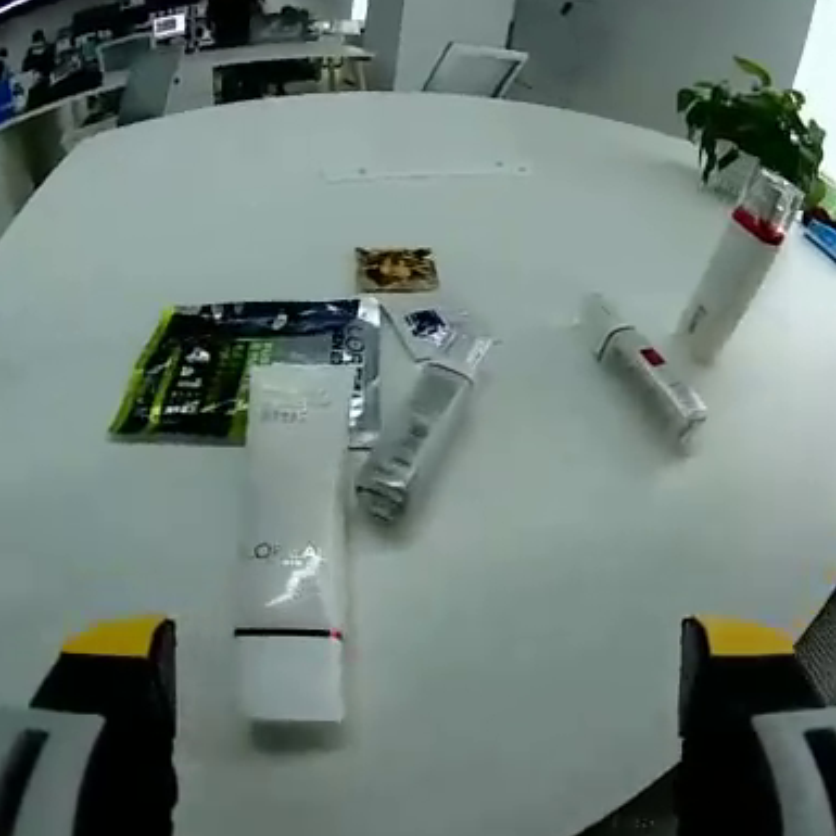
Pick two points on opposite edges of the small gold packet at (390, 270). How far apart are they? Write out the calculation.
True size ~ 6.2 cm
Opposite edges: (357, 270), (435, 270)
Size in the image = 435 - 357 = 78 px
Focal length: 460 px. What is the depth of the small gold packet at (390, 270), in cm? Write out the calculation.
Distance = focal length * true size / size in the image = 460 * 6.2 / 78 = 36.6 cm
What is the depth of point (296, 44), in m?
2.188
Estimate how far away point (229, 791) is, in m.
0.124
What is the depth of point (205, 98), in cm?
159.2
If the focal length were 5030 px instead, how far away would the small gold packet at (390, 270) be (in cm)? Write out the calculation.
Distance = focal length * true size / size in the image = 5030 * 6.2 / 78 = 399.8 cm
